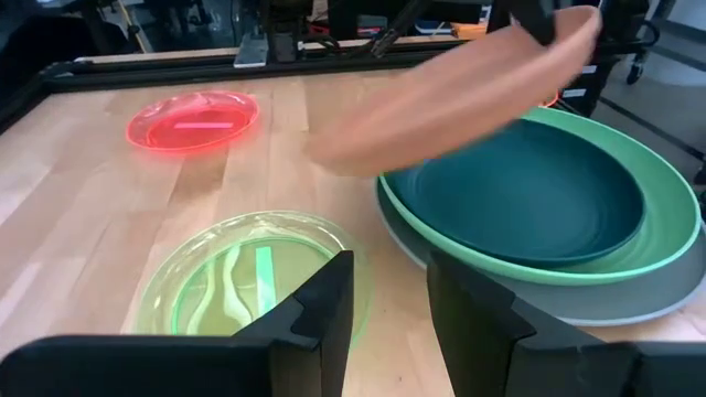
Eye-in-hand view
> Is the mint green plate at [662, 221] positioned to the left or right of the gripper in this frame? Tell me briefly.
My answer: right.
> Along the direction of approach, how far does the mint green plate lie ahead of the tips? Tell me briefly.
I'd say 6.1 inches.
